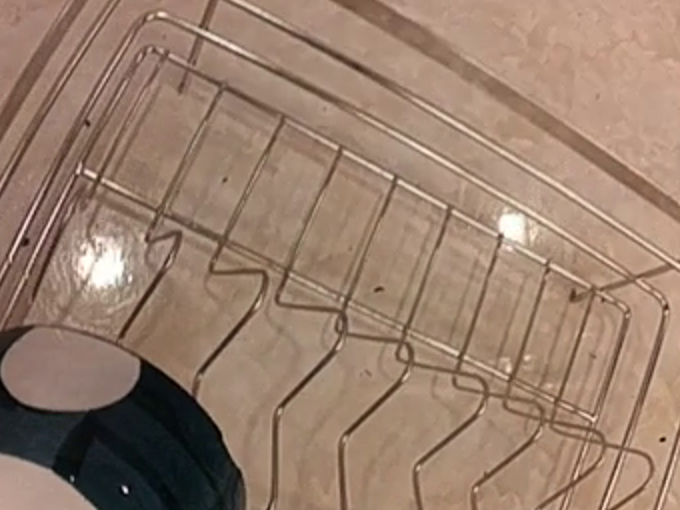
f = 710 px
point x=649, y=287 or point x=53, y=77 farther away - point x=649, y=287
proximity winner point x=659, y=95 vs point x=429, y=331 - point x=429, y=331
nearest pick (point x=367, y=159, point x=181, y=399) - point x=181, y=399
